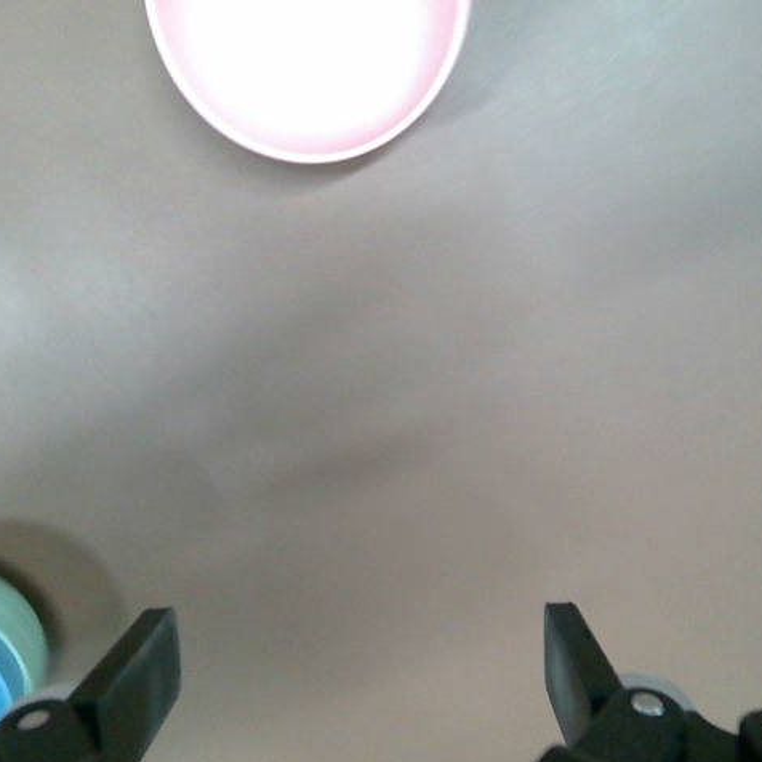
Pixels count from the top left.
Query: I need to line up with the pink bowl located at (309, 72). How far sideways in cm? Format: JSON Positive means right.
Result: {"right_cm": -3.5}
Query: Determine if the end effector, advanced 8.8 centimetres along its pointing direction, would still be short of the pink bowl located at (309, 72). Format: JSON
Result: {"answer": true}
Query: For the hand to aim right at the pink bowl located at (309, 72), up or down according to its camera? Format: JSON
Result: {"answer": "up"}
